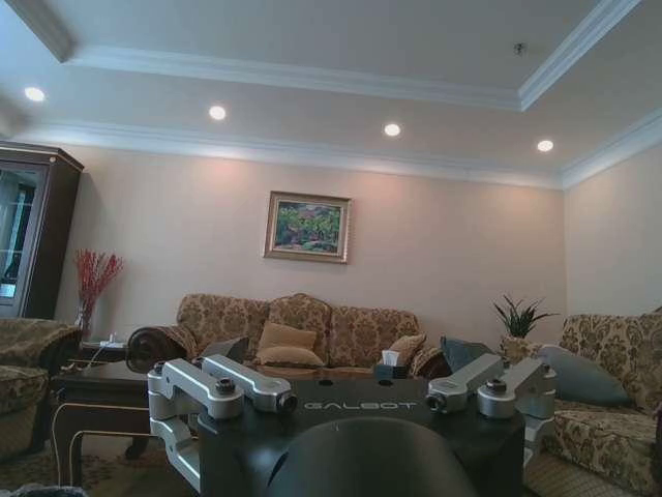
Operator: From where this photo was taken, how far away is the table located at (88, 386)? (Unit: cm) No need to be exact.
Robot: 148 cm
Operator: At what distance from the camera does the spot at (329, 71) appear? (Unit: cm) No need to be exact.
Robot: 301 cm
Operator: Depth estimate for the spot at (61, 283), please. (Unit: cm) No need to be exact.
Robot: 357 cm
